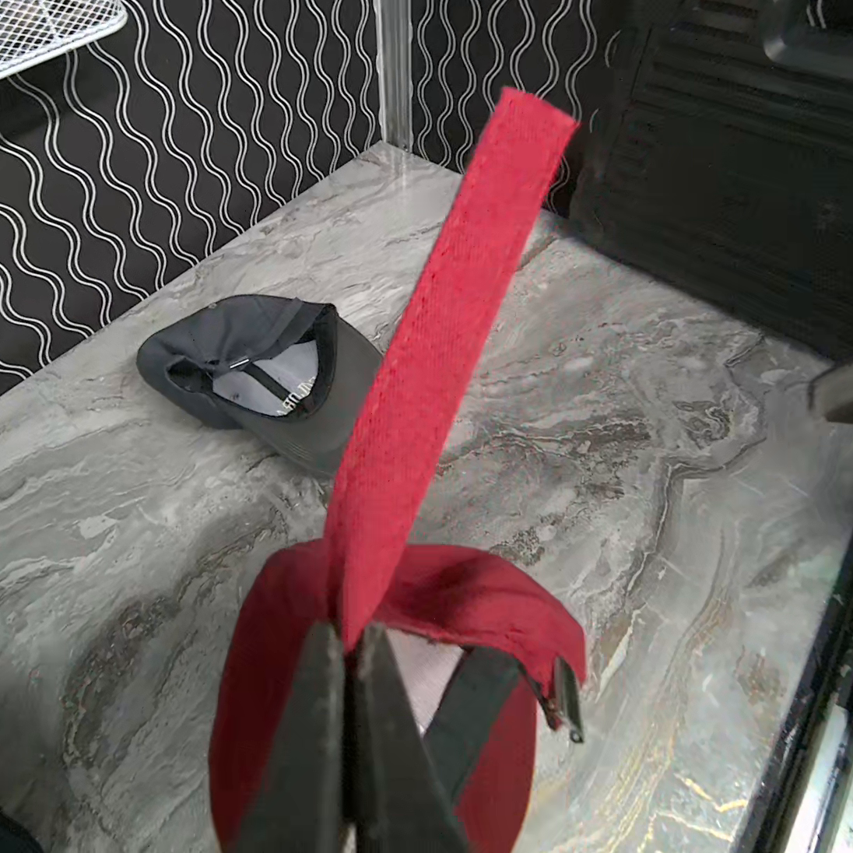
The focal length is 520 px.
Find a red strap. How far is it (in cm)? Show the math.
Position in the image: (387, 468)
Edge pixels: (337, 591), (537, 98)
Apparent size = sqrt((537 - 337)^2 + (591 - 98)^2) = 532 px
True size ≈ 9.1 cm
Depth = focal length * true size / apparent size = 520 * 9.1 / 532 = 8.9 cm
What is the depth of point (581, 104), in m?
0.652
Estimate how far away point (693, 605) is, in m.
0.395
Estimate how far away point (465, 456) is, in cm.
49.0
